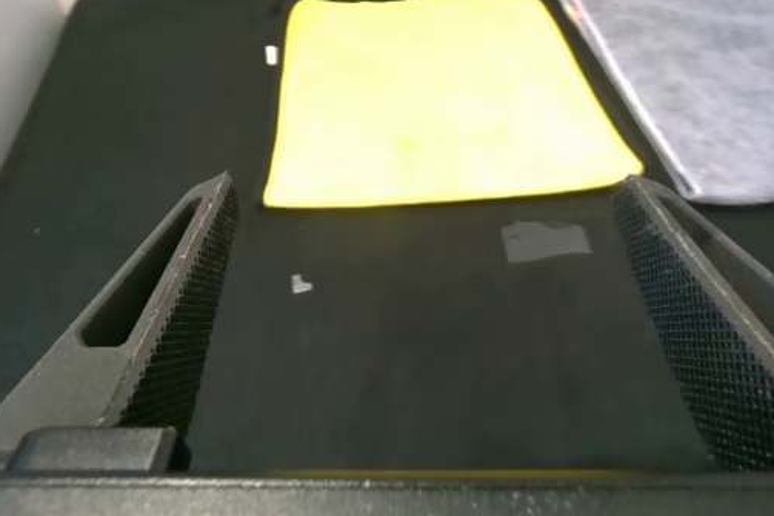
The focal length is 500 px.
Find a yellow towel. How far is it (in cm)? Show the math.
Position in the image: (440, 99)
Edges: (279, 105), (594, 94)
Apparent size = √((594 - 279)² + (105 - 94)²) = 315 px
Actual size ≈ 28.5 cm
Distance from the camera = focal length × actual size / apparent size = 500 × 28.5 / 315 = 45.2 cm
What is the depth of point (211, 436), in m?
0.28
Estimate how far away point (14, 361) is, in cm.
31.2
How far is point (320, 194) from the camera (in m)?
0.38
